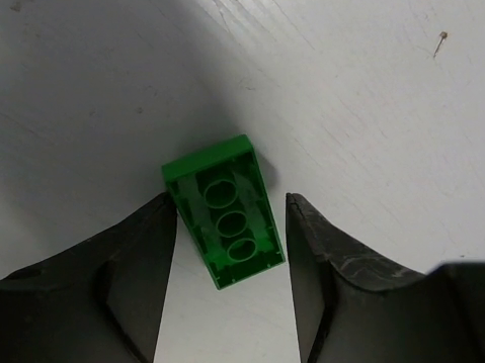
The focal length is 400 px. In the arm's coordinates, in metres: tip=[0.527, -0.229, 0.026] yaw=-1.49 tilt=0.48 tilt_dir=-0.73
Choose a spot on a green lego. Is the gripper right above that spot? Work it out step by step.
Green lego: at (216, 185)
Spot straight below the gripper: (229, 201)
Gap right in the picture ≈ -0.004 m
Gap up in the picture ≈ 0.008 m
Picture right, in the arm's axes = (cos(yaw), sin(yaw)) = (cos(-1.49), sin(-1.49)) = (0.081, -0.997)
Picture up, in the arm's axes = (-sin(yaw), cos(yaw)) = (0.997, 0.081)
Move = gap right · picture right + gap up · picture up = -0.004 · (0.081, -0.997) + 0.008 · (0.997, 0.081) = (0.008, 0.005) m
New position = tip + move = (0.527, -0.229) + (0.008, 0.005) = (0.535, -0.224) m
Length of the move = √(0.008² + 0.005²) = 0.009 m
Lined up (within 0.02 m)? 0.009 < 0.02, so yes
